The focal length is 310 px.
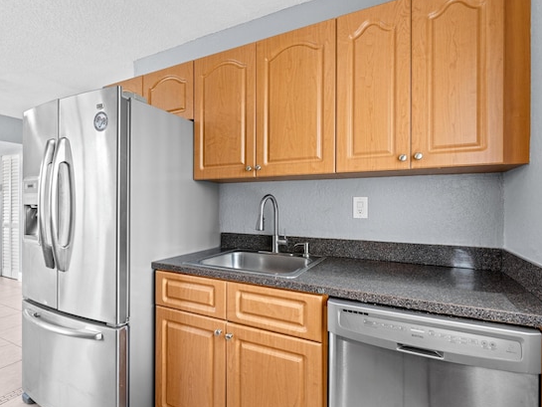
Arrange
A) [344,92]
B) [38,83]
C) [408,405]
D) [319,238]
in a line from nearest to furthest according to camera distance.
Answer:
[408,405] → [344,92] → [319,238] → [38,83]

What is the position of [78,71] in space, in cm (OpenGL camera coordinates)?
(-191, 131, -310)

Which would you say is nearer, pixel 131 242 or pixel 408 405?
pixel 408 405

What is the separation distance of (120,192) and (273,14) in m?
1.64

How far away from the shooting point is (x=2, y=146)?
4833 mm

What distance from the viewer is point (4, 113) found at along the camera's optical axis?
4.48m

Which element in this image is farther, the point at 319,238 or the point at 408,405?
the point at 319,238

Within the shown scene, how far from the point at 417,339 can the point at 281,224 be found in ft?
3.83

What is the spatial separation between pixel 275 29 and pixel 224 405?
7.63ft

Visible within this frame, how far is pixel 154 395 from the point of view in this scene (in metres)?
1.71

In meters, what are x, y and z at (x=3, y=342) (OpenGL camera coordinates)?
(-2.34, -1.22, -2.74)

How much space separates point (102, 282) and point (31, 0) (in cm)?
191

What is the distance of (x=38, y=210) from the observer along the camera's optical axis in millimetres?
1747

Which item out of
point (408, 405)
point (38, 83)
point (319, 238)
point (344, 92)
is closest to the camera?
point (408, 405)

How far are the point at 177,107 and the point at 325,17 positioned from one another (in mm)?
1134

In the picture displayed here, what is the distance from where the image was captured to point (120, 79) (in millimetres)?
3356

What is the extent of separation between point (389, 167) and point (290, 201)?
0.77 m

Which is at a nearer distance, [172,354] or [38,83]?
[172,354]

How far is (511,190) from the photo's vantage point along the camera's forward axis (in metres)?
1.44

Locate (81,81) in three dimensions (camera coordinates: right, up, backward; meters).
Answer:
(-2.04, 1.31, -3.35)

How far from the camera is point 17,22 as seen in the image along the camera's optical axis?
224 centimetres

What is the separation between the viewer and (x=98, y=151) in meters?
1.58

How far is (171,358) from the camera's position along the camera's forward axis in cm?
165
